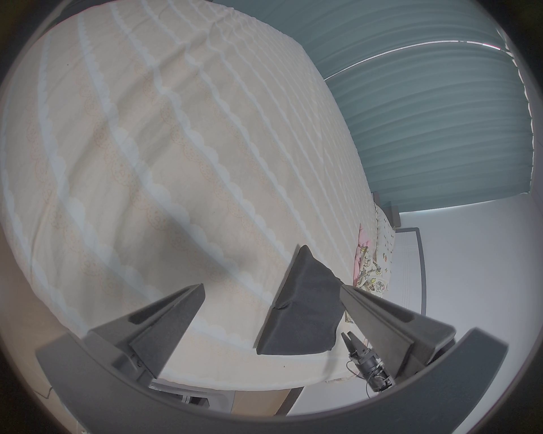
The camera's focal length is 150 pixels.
[request] Would you say the surface at (192,182) or the surface at (328,104) is farther from the camera?
[reply] the surface at (328,104)
[request] The surface at (223,172) or the surface at (173,330), farther from camera?
[reply] the surface at (223,172)
[request] Tell me how far into the scene the surface at (287,304) sits, measured from the camera. Report lengths in millimetres. No need to be exact.
[reply] 210 mm
